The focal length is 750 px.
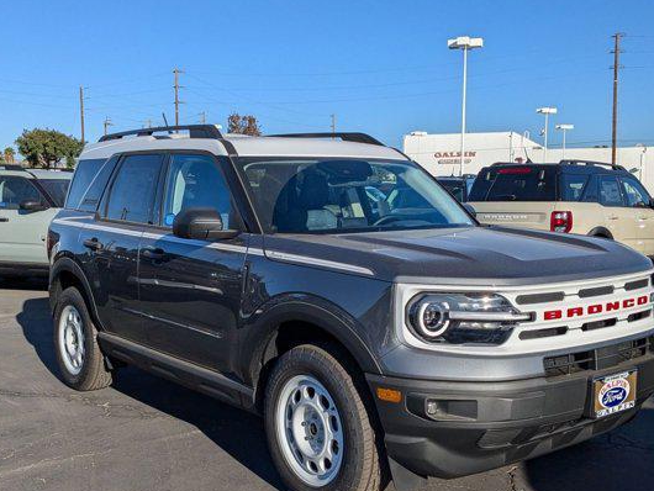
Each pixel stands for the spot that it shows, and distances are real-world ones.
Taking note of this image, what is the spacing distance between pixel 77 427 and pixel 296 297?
2.42m

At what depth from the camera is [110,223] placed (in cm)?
564

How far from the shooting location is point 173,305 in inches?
187

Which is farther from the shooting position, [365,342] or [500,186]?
[500,186]

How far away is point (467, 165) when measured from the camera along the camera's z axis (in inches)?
2572

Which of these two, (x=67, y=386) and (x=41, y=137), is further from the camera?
(x=41, y=137)

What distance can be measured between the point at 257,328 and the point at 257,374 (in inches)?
11.4

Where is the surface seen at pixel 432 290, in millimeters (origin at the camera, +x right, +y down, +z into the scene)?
(477, 204, 3371)

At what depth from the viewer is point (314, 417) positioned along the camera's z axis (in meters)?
3.86

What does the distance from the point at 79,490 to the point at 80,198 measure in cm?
286

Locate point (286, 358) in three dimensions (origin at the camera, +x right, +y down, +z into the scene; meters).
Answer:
(-0.21, 0.59, 3.88)

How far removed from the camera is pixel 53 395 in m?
6.08

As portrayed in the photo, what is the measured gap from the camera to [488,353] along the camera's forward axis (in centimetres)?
329

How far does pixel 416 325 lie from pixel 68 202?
4173 millimetres

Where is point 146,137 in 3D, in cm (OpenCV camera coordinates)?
(-140, -83, 579)

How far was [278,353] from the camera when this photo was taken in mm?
4117

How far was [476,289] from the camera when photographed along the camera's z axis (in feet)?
11.0

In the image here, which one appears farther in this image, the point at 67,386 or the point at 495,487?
the point at 67,386

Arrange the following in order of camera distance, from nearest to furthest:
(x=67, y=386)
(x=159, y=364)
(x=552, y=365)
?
(x=552, y=365), (x=159, y=364), (x=67, y=386)

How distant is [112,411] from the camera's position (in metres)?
5.65

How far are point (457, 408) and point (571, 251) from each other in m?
1.25

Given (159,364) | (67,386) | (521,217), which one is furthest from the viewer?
(521,217)

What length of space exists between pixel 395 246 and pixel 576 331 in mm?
979
